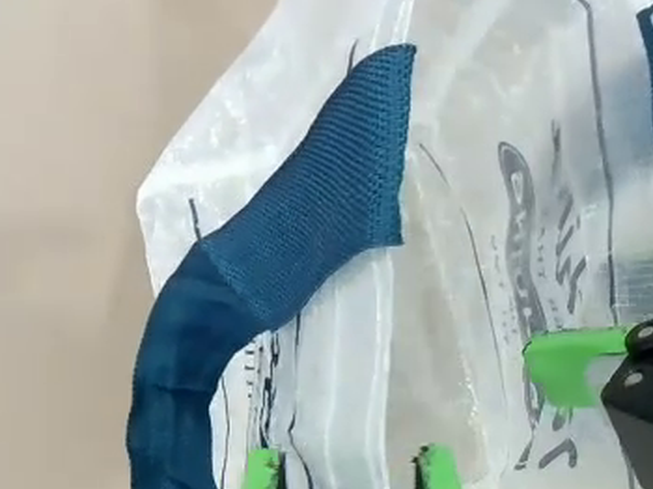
lens-to-point column 176, row 45 distance: 15.3 in.
lens-to-point column 138, row 223 distance: 14.8 in.
lens-to-point column 84, row 439 distance: 14.1 in.
lens-to-point column 17, row 353 distance: 13.9 in.
lens-to-point column 122, row 191 distance: 14.8 in.
lens-to-point column 4, row 439 distance: 13.6 in.
camera depth of point column 114, row 168: 14.8 in.
